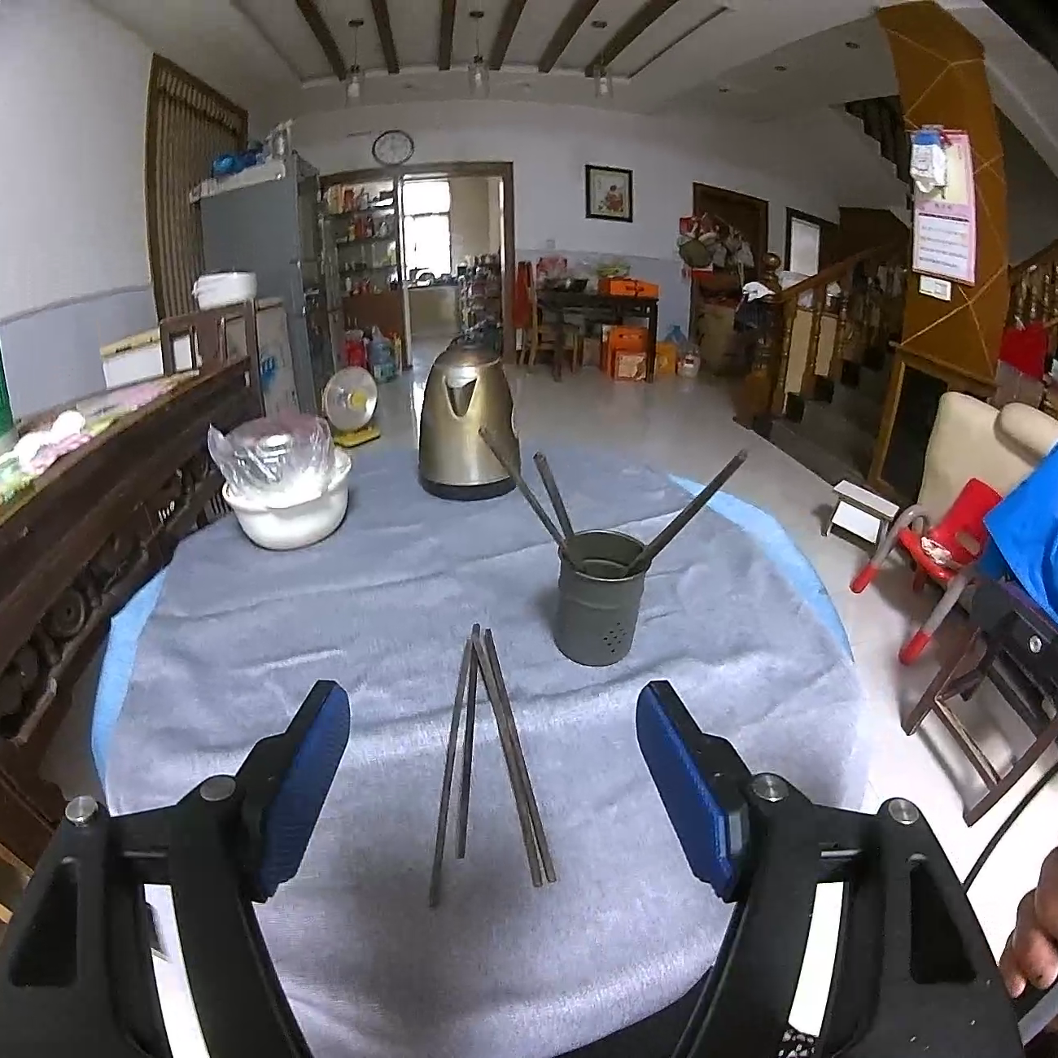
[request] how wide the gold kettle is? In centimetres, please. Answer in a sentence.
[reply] The physical width of the gold kettle comes out to 13.8 centimeters.
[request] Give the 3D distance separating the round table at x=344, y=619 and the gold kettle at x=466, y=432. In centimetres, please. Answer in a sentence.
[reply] Taking depth into account, the round table and the gold kettle are 32.7 centimeters apart.
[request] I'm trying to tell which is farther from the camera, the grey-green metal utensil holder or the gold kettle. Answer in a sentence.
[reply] Of the grey-green metal utensil holder and the gold kettle, the camera is farther from the gold kettle.
